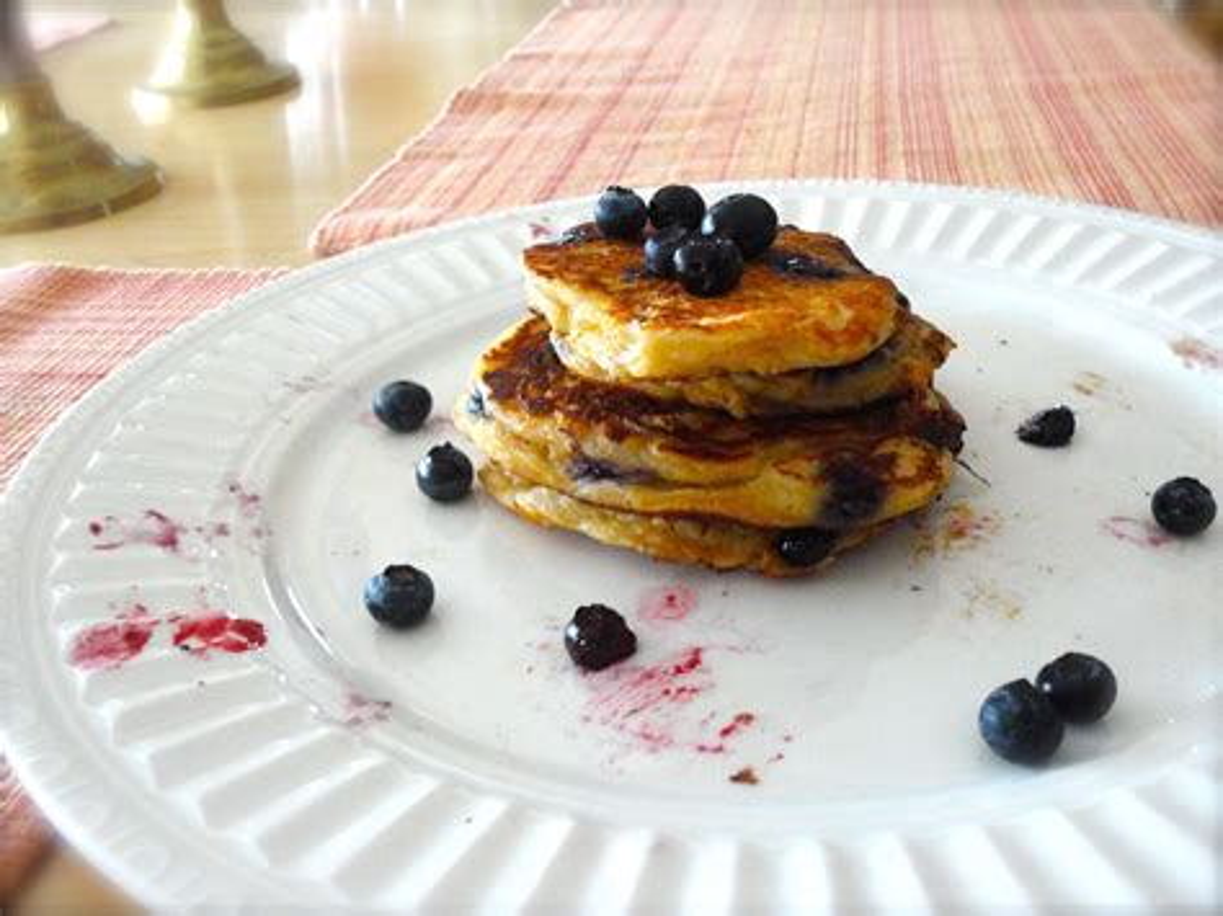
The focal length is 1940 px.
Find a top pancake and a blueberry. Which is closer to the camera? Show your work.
Top pancake: pixel (710, 326), depth ≈ 34.1 cm
Blueberry: pixel (1020, 723), depth ≈ 30.0 cm
Comparison: 30.0 < 34.1
Answer: blueberry
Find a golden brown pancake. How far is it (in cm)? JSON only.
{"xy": [705, 447], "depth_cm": 34.7}
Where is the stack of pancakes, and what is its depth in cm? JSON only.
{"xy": [715, 403], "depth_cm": 34.8}
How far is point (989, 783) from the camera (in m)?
0.299
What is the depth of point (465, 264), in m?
0.452
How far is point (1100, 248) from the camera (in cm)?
43.4
